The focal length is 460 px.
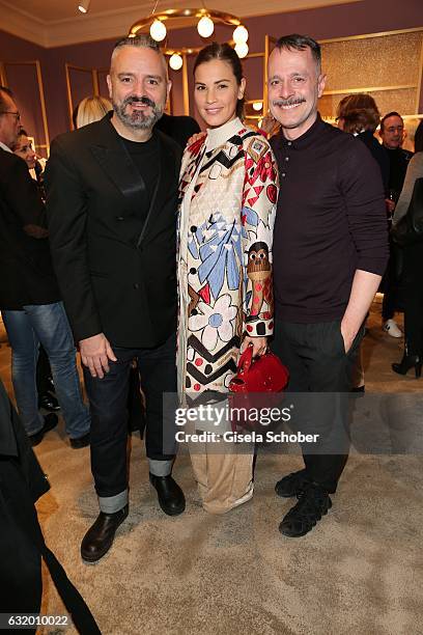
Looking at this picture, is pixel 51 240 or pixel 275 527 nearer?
pixel 51 240

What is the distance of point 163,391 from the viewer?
6.31 feet

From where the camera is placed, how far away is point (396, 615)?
4.94 feet

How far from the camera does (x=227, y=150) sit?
1594 mm

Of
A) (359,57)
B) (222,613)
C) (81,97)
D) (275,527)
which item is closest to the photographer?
(222,613)

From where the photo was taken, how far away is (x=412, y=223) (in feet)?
9.53

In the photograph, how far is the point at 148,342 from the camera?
5.66 ft

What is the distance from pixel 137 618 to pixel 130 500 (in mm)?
632

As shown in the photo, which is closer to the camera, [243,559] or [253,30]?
[243,559]

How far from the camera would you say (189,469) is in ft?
7.72

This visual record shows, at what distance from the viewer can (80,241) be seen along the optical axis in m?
1.58

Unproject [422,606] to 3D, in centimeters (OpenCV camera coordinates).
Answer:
(71, 97, 154)

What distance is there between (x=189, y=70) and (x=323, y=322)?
260 inches

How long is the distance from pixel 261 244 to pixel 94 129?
714 mm

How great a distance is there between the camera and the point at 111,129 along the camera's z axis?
1.61 metres

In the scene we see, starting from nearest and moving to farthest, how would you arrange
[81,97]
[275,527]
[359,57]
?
[275,527] < [359,57] < [81,97]

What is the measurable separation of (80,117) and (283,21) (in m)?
5.38

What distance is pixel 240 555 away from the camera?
1766mm

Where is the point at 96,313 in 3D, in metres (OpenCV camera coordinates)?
(-0.41, -0.01, 1.64)

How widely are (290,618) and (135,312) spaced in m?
1.16

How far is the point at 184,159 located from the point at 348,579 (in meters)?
1.69

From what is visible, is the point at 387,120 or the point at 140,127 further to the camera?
the point at 387,120

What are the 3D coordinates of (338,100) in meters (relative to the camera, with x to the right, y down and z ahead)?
(1.72, -2.94, 6.19)
